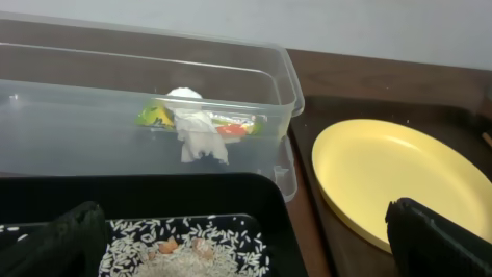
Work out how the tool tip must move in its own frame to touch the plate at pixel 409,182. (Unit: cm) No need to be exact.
Right by 17 cm; down by 16 cm; forward by 20 cm.

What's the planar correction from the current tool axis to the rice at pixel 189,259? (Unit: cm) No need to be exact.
Left by 4 cm; down by 14 cm.

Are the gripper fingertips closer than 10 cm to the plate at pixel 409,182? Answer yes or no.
No.

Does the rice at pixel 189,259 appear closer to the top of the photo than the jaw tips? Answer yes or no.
No.

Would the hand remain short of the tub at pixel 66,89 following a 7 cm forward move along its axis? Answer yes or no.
Yes.

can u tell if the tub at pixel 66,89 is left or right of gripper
Left.

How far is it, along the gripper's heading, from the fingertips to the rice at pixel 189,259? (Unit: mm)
98 mm.

